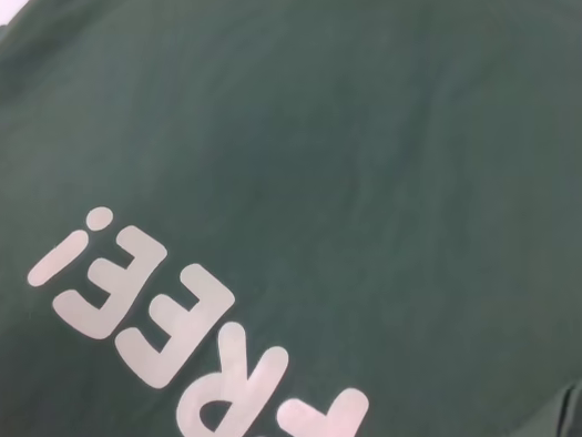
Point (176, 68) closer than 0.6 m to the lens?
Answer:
yes
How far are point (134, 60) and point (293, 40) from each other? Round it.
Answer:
0.10 m
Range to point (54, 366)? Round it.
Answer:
I'd estimate 0.30 m.
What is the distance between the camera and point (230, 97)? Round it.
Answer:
0.38 m.
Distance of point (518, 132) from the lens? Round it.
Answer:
Its depth is about 0.33 m.
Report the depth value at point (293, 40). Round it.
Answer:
It's roughly 0.39 m from the lens.
